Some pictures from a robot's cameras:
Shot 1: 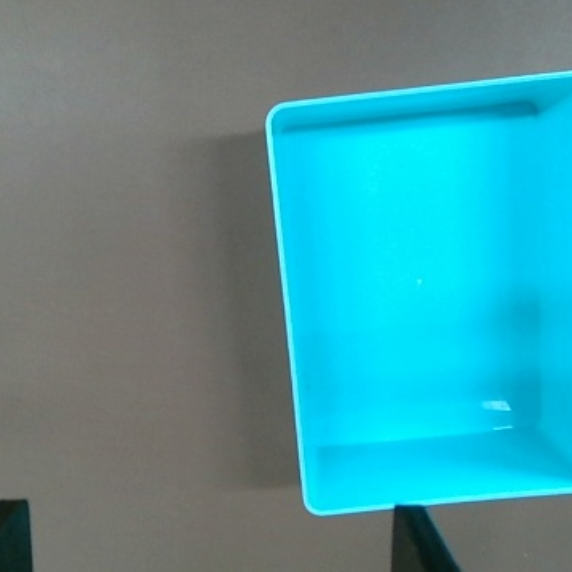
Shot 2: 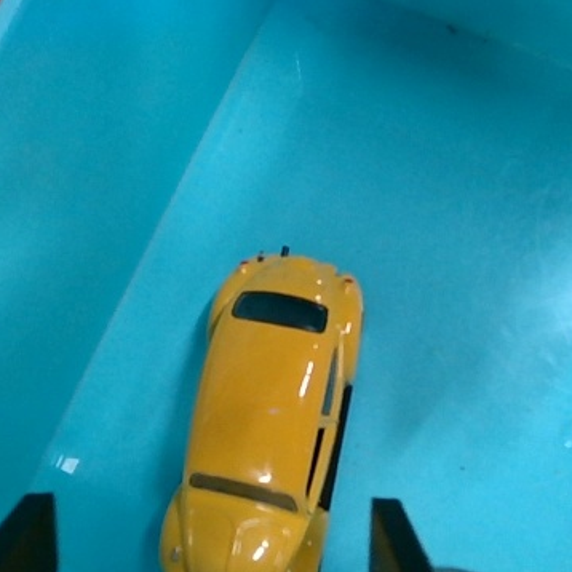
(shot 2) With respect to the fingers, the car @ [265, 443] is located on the right.
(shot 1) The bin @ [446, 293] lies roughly 436 mm from the fingertips.
